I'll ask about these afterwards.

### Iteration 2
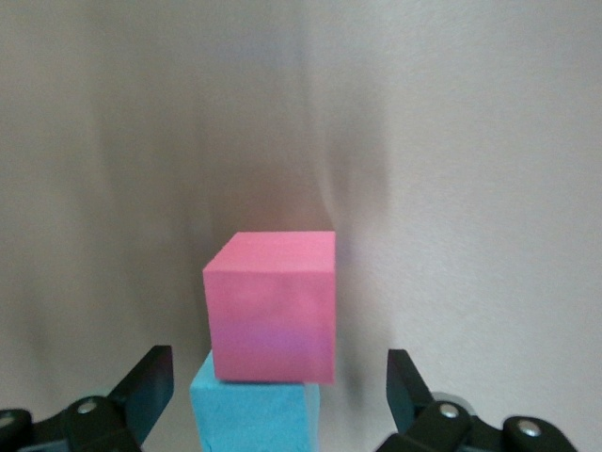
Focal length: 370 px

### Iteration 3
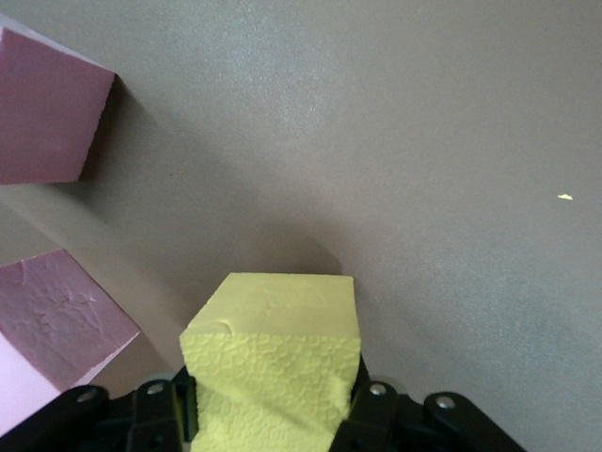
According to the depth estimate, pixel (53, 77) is 5.7 in from the camera.
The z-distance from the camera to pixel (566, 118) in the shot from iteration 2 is 7.2 in.
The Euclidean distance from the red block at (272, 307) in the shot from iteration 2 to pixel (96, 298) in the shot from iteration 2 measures 5.9 in.
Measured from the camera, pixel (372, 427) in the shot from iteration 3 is 3.5 in away.
